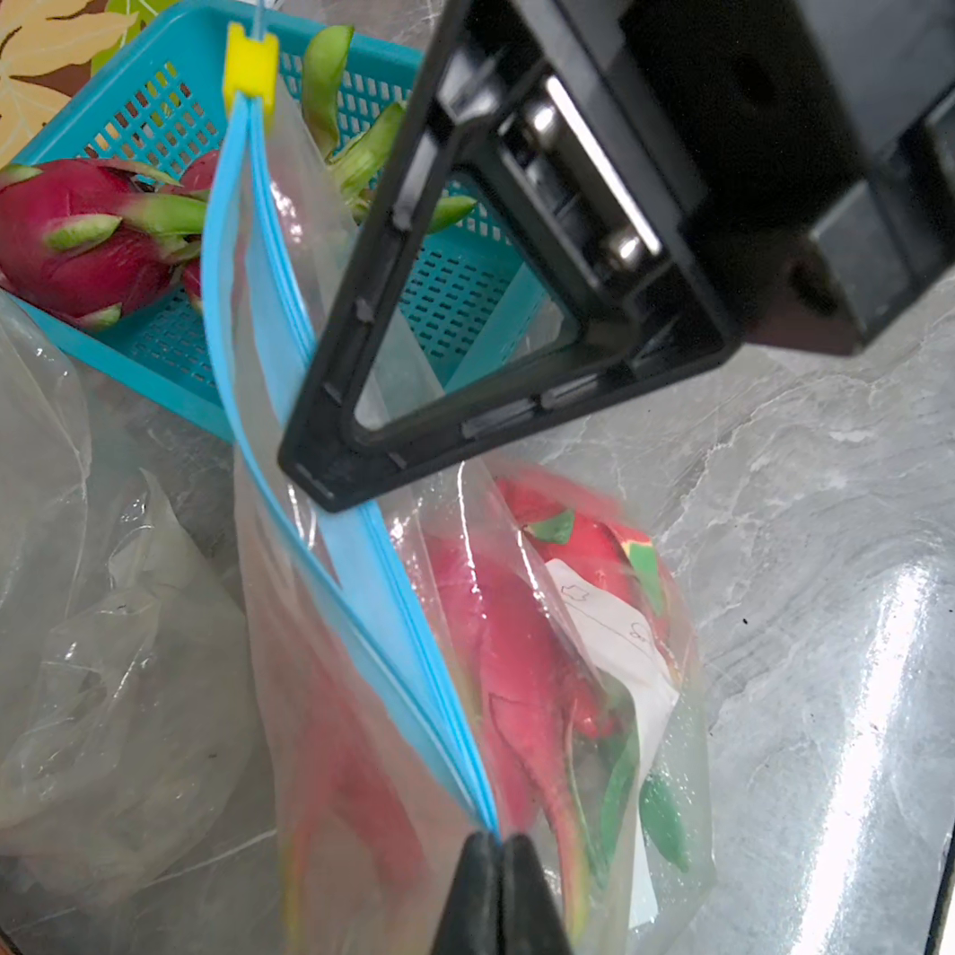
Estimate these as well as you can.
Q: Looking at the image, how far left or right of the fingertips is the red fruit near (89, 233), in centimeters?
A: Left: 21.8 cm
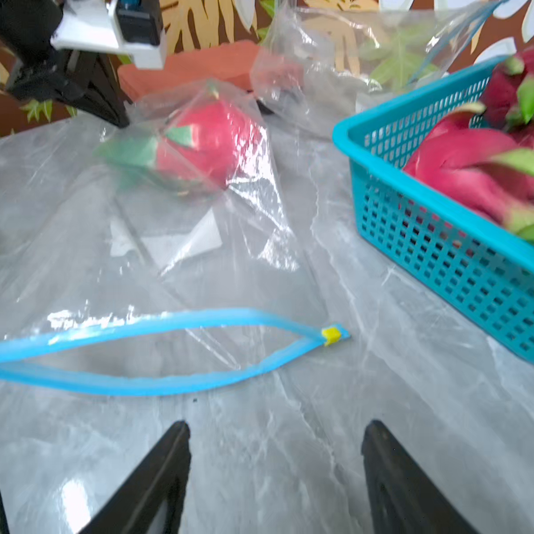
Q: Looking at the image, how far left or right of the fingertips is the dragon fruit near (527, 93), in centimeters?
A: Right: 22.5 cm
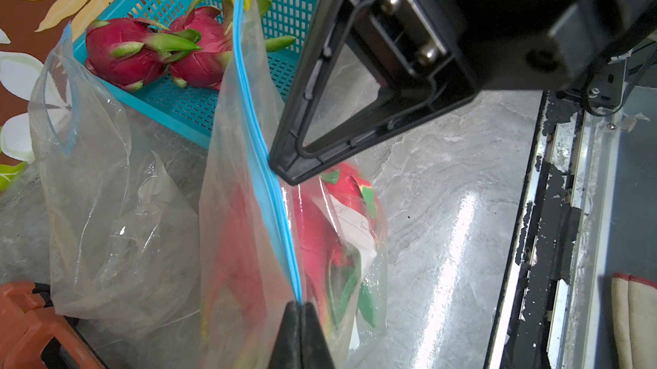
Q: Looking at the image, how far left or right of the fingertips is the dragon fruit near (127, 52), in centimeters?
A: Left: 21.4 cm
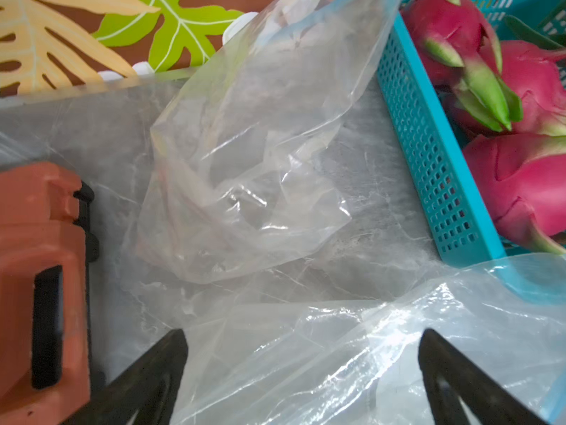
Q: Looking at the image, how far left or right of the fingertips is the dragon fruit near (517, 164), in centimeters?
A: Right: 18.8 cm
